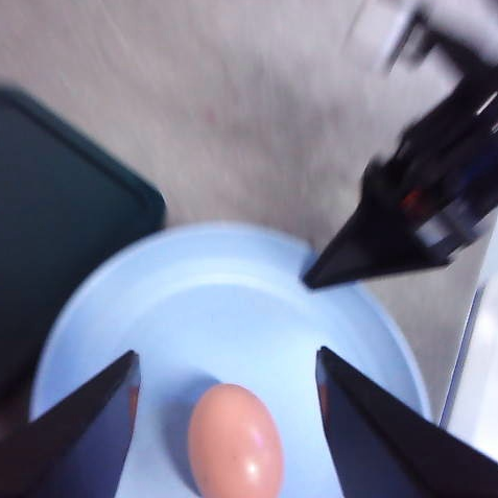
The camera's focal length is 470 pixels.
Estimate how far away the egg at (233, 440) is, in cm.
21.5
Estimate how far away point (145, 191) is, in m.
0.336
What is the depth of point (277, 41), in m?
0.481
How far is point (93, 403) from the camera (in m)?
0.094
